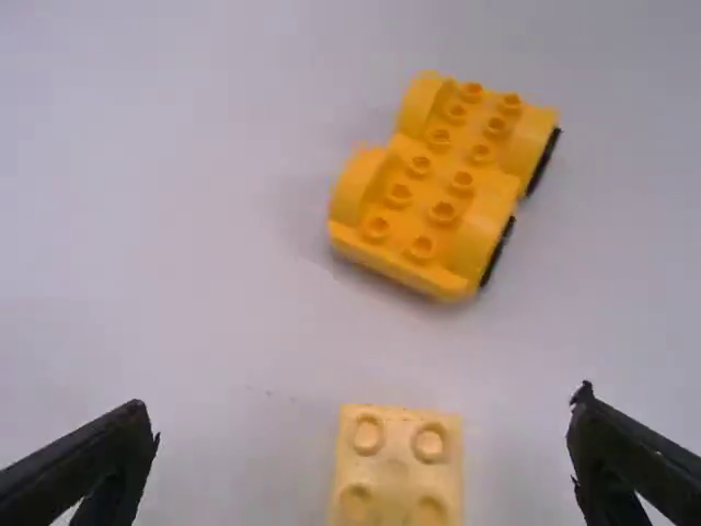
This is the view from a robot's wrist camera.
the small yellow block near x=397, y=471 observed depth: 0.103 m
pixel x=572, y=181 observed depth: 0.179 m
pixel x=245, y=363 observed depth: 0.141 m
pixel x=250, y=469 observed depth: 0.123 m
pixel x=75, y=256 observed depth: 0.166 m
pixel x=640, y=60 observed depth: 0.223 m
